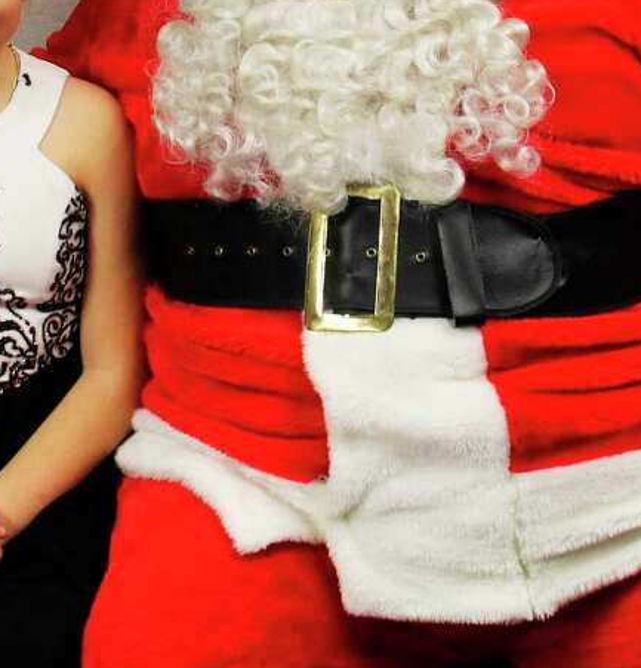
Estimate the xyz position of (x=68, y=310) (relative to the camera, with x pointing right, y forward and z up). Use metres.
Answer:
(-0.27, 1.75, 0.03)

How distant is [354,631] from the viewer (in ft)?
5.25

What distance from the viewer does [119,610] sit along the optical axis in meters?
1.59

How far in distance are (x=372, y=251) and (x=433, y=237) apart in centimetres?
6

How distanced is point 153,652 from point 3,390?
36 cm

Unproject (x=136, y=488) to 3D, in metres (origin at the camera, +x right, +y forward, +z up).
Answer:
(-0.19, 1.72, -0.16)

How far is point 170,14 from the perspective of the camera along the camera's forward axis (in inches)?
69.5

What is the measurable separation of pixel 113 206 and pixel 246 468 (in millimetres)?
319

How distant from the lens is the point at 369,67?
62.9 inches

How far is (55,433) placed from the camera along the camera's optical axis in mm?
1714

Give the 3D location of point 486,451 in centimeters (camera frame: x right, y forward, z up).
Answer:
(16, 154, -11)

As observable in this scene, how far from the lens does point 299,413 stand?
5.35ft

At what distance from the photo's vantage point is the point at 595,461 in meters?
1.58

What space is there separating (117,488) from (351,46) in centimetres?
56

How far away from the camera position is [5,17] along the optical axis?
159cm

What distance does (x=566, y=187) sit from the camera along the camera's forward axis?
5.39ft

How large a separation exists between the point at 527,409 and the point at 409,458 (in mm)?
123

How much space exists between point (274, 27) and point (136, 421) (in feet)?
1.49
